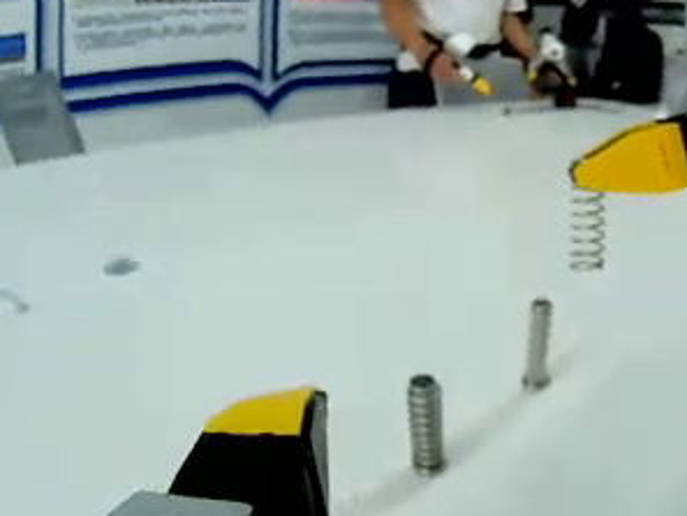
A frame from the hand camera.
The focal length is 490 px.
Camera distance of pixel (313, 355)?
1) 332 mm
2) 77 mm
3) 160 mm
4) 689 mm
1)
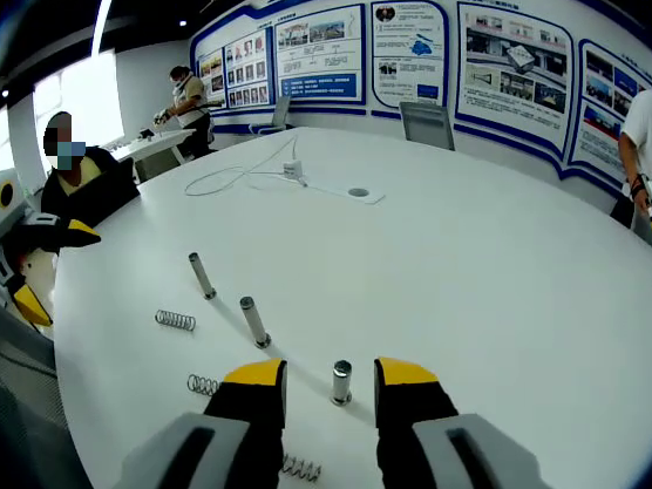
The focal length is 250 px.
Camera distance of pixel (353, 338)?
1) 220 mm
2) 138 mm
1)
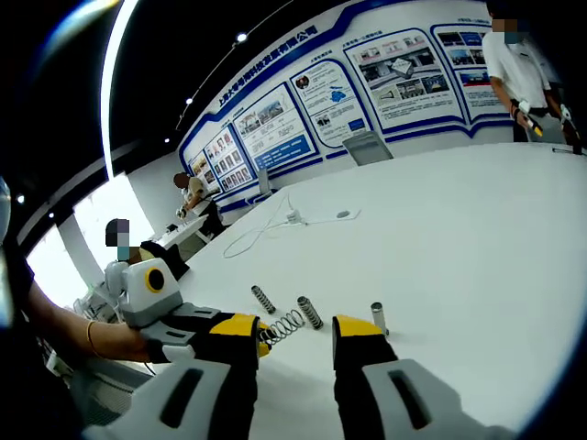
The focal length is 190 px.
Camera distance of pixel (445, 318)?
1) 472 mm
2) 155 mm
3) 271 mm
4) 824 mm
2)
